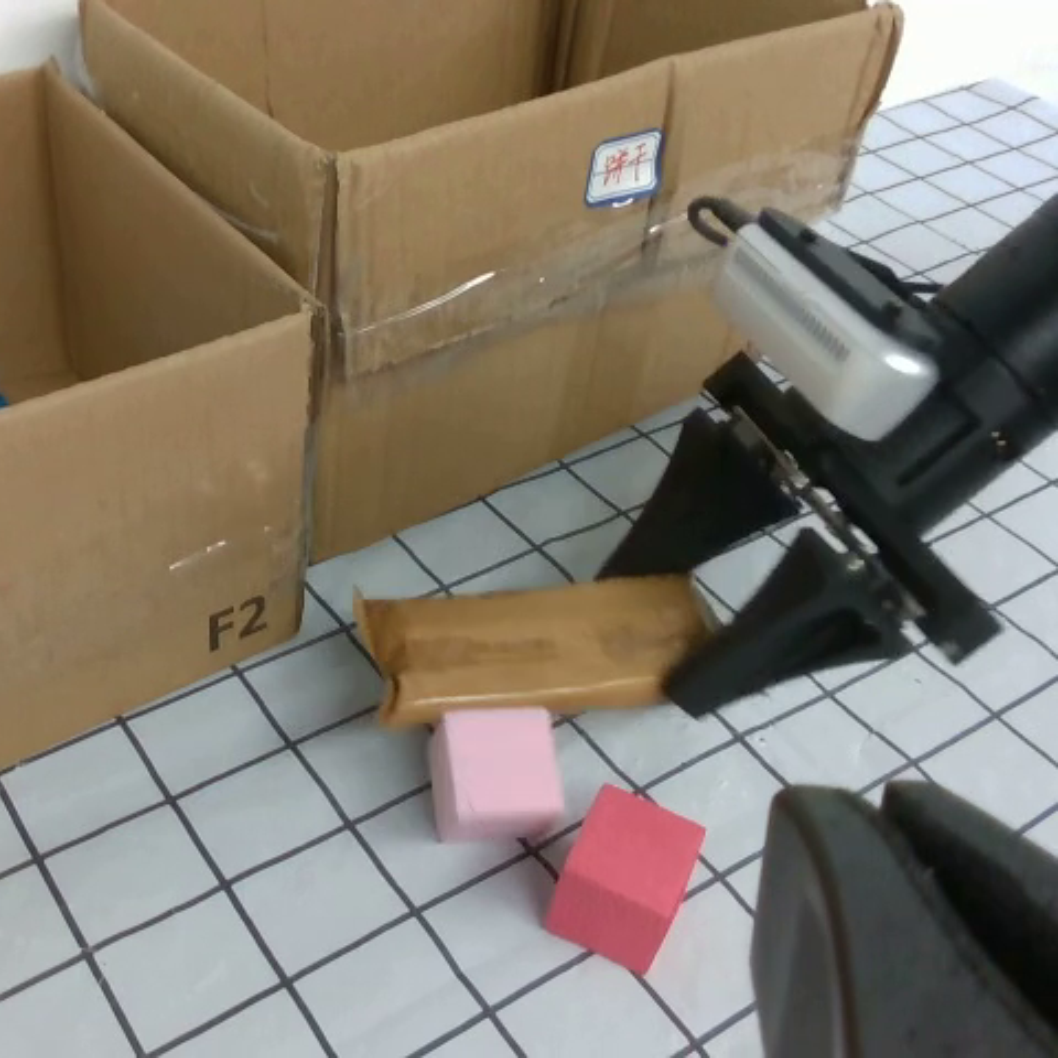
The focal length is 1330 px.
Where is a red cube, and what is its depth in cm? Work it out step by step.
Position in the image: (622, 876)
Opposite edges: (590, 949), (659, 806)
Apparent span = sqrt((659 - 590)^2 + (949 - 806)^2) = 159 px
Actual span: about 4.9 cm
Distance from the camera = focal length * actual span / apparent span = 1330 * 4.9 / 159 = 41.0 cm
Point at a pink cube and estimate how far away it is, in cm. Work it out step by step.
Position in the image: (497, 772)
Opposite edges: (430, 775), (560, 775)
Apparent span = 560 - 430 = 130 px
Actual span: about 4.3 cm
Distance from the camera = focal length * actual span / apparent span = 1330 * 4.3 / 130 = 44.0 cm
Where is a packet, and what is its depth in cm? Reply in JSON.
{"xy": [530, 644], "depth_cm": 46.0}
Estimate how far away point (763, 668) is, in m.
0.435
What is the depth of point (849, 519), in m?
0.425
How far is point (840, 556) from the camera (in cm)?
40.7
